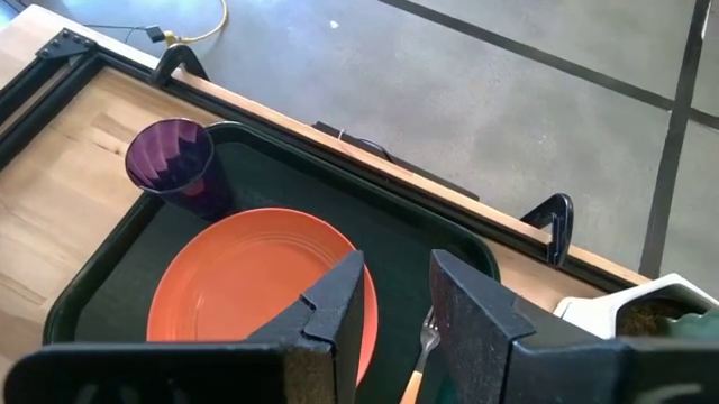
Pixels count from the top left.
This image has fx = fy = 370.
Operator: Pushing the cup from its left side in the image, would it travel toward the middle or the edge of the photo?
Robot: the middle
Operator: After giving the photo a quarter turn to the right, is the gripper below or above the cup?
Robot: below
